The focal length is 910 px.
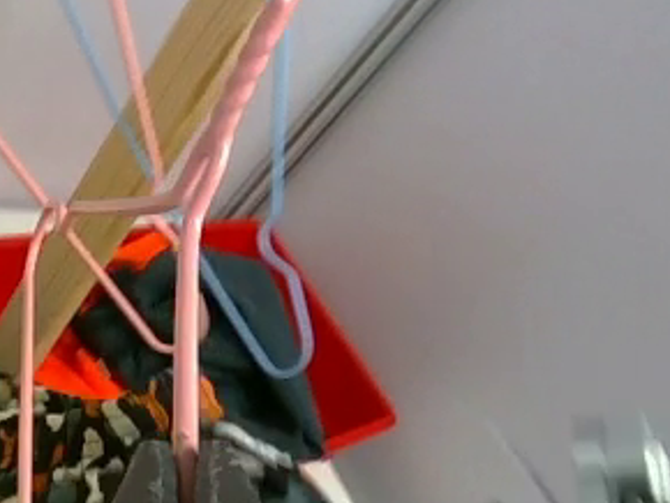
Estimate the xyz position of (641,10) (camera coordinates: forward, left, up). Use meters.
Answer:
(0.886, -0.272, 0.215)

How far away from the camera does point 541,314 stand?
937 millimetres

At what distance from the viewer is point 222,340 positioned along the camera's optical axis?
79.8 centimetres

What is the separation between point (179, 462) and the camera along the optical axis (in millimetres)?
123

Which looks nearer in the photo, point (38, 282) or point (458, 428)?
point (38, 282)

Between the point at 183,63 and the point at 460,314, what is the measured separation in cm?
56.3

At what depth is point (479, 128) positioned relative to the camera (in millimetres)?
985

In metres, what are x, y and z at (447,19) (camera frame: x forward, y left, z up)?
(1.009, -0.114, 0.243)

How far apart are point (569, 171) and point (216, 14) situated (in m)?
0.525

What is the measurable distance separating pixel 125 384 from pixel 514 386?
16.14 inches

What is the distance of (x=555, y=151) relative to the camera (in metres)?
0.933

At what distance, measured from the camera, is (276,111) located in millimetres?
1016

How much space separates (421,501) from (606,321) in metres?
0.293

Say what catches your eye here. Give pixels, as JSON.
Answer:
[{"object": "pink hanger", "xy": [192, 344]}]

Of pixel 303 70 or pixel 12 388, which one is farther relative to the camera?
pixel 303 70

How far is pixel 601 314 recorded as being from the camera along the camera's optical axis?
2.959ft

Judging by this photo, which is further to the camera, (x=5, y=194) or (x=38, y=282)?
(x=5, y=194)

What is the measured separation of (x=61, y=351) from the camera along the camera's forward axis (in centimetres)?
77.1
